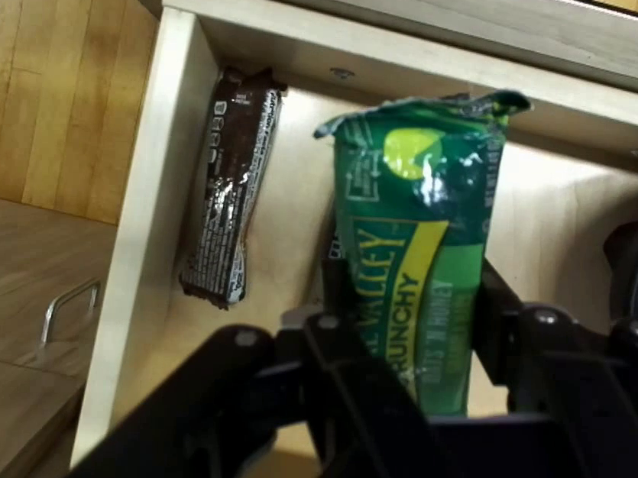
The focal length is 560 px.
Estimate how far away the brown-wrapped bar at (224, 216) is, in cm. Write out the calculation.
Actual span ≈ 12.4 cm
Endpoints: (207, 301), (253, 74)
Span in pixels = √((253 − 207)² + (301 − 74)²) = 232 px
Distance = focal length × actual span ÷ span in pixels = 560 × 12.4 ÷ 232 = 29.9 cm
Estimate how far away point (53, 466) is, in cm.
30.4
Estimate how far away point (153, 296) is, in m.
0.28
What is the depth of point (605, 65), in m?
0.21
